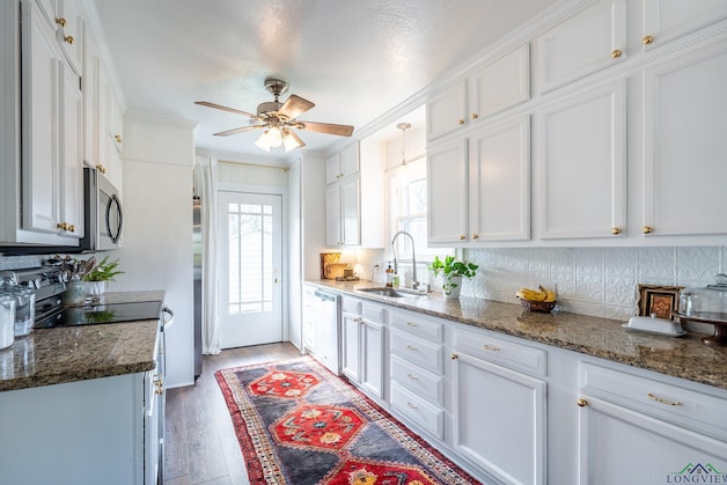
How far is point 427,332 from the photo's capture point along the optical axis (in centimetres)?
225

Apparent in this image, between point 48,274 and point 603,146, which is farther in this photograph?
point 48,274

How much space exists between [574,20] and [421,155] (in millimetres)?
1646

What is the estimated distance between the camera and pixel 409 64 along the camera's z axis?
92.1 inches

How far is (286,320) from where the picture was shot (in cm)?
488

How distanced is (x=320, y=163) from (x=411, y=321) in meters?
2.63

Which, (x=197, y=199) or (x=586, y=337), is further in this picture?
(x=197, y=199)

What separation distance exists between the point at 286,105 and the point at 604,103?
169 centimetres

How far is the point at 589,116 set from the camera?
5.49 feet

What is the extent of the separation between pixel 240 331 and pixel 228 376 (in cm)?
110

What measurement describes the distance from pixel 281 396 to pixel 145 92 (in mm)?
2656

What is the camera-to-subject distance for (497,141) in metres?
2.13

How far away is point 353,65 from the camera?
2.35m

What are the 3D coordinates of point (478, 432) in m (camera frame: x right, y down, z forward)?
(0.60, 1.00, 1.92)

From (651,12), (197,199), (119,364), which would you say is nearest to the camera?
(119,364)

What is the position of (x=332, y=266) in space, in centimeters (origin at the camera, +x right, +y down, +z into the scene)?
(-37, 29, 432)

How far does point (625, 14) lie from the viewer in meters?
1.54

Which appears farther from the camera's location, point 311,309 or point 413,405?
point 311,309

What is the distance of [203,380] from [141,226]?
1557 millimetres

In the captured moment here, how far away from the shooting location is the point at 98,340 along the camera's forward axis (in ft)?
4.68

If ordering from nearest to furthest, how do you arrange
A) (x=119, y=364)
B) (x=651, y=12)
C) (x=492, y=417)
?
(x=119, y=364), (x=651, y=12), (x=492, y=417)

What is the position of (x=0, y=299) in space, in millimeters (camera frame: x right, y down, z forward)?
(-1209, 189, 1203)

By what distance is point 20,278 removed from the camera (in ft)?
5.37
